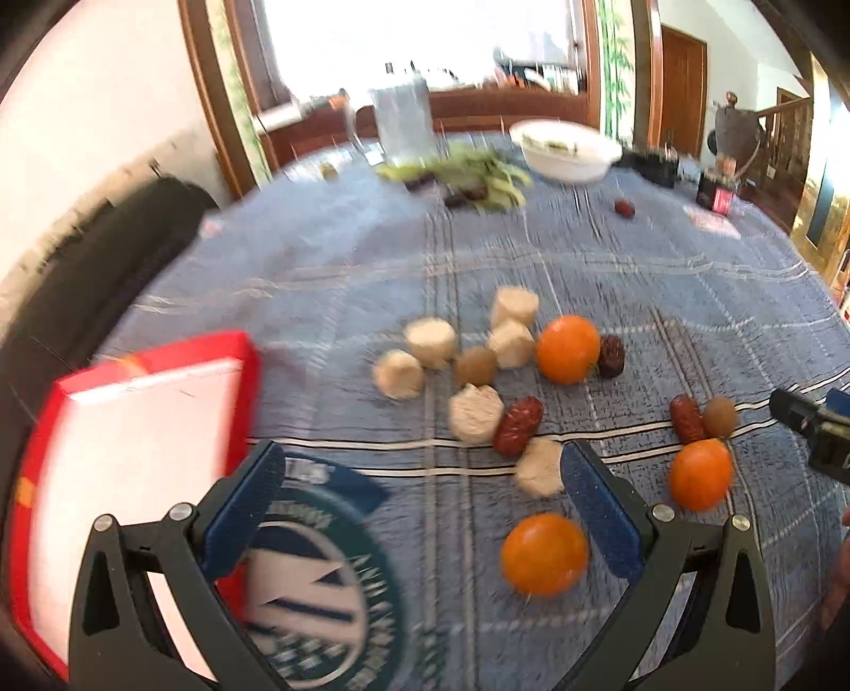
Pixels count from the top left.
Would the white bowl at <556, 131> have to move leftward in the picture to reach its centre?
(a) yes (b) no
(a) yes
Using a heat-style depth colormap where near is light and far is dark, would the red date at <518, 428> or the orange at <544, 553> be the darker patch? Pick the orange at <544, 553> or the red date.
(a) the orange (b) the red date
(b) the red date
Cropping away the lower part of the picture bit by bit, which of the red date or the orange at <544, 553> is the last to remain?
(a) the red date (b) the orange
(a) the red date
